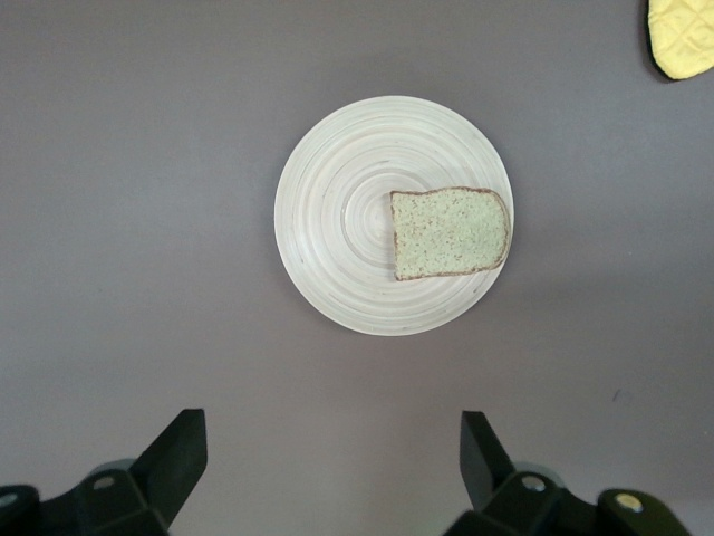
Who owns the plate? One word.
Unknown
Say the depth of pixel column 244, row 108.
22 inches
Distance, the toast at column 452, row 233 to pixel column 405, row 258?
3 inches
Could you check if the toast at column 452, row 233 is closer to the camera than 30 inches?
Yes
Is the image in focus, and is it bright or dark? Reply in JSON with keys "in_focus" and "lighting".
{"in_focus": true, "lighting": "bright"}
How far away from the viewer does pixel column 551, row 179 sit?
22 inches
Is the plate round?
Yes, the plate is round.
